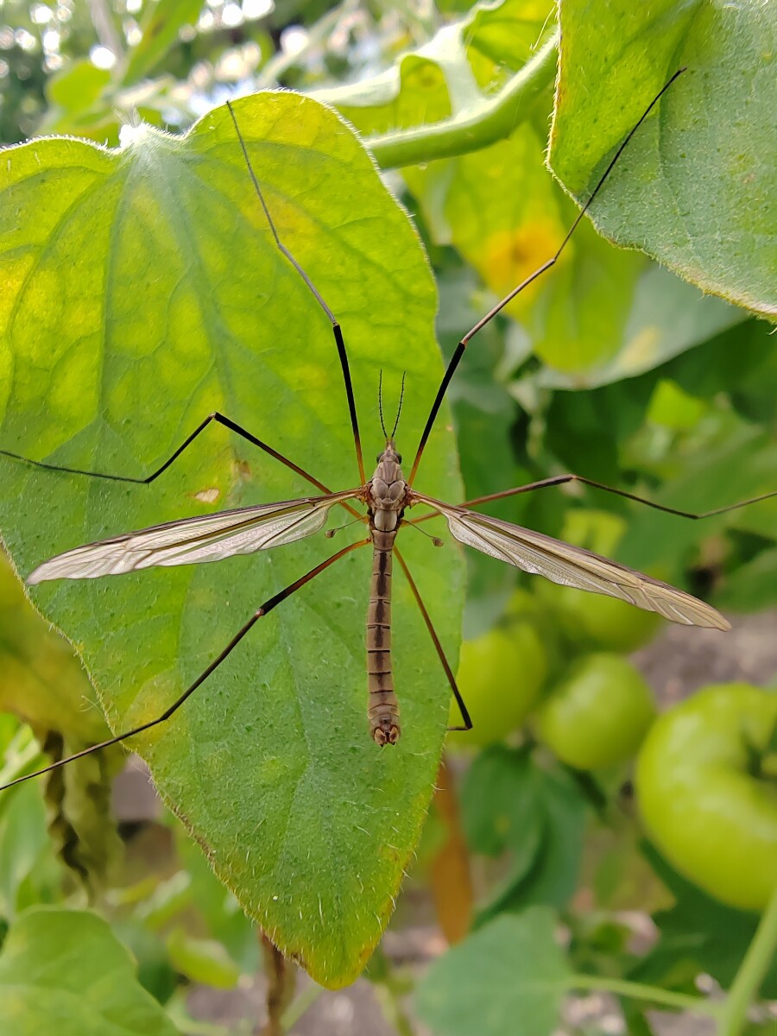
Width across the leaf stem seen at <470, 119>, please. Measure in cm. 0.3cm
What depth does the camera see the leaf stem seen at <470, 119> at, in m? 0.083m
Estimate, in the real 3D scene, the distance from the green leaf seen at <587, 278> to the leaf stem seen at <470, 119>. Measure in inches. 1.3in
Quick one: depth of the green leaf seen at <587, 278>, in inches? 4.4in
